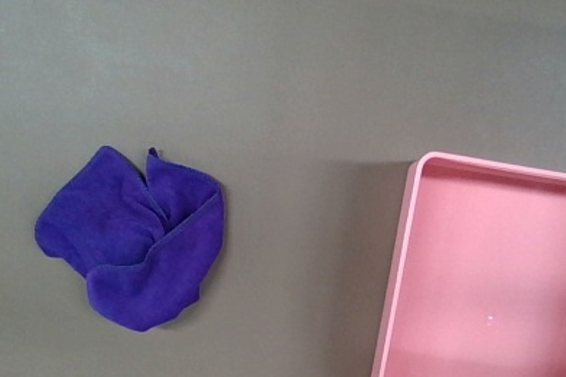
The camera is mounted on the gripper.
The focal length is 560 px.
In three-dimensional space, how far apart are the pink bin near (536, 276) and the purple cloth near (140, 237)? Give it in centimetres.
Approximately 40.4 cm.
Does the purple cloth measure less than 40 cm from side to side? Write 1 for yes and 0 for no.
1
